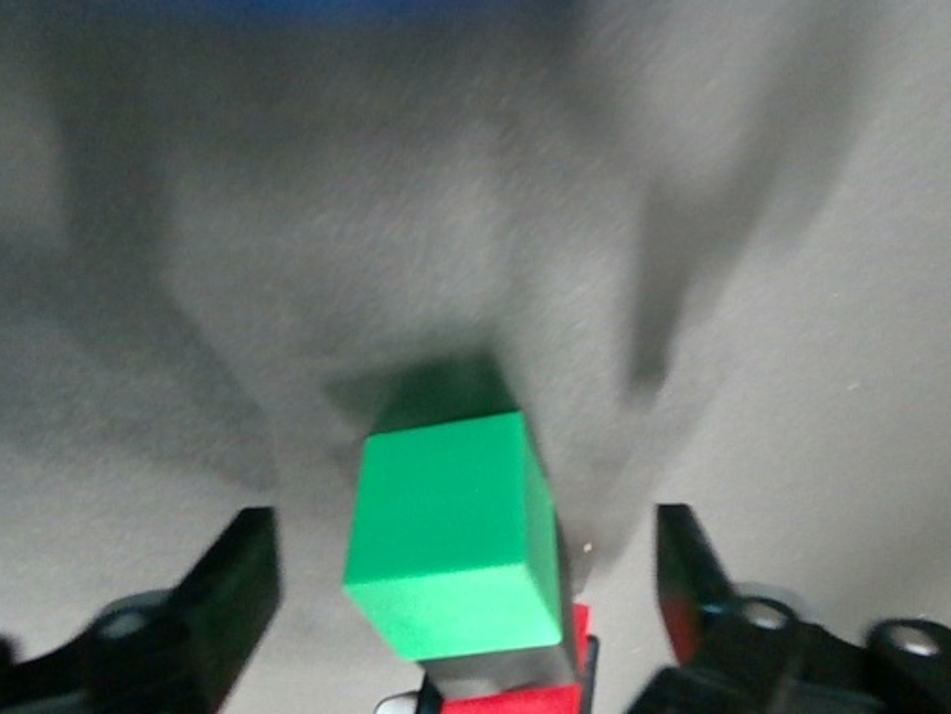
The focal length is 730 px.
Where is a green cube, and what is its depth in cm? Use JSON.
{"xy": [452, 569], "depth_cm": 13.1}
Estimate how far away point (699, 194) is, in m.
0.12
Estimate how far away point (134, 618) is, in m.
0.11
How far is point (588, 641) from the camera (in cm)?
24.7
